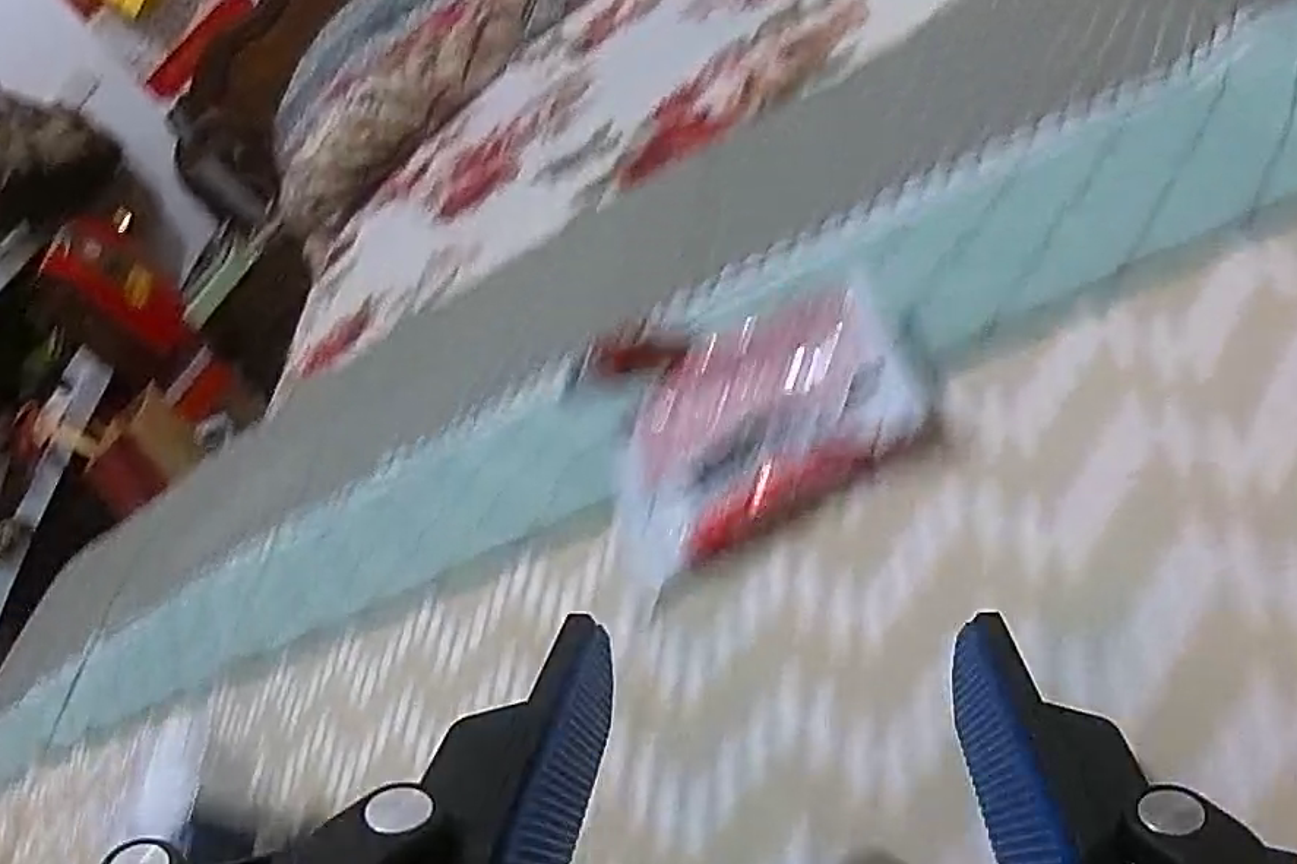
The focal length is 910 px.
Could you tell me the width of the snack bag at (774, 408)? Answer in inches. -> 3.3in
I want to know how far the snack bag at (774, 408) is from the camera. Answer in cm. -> 22.2cm
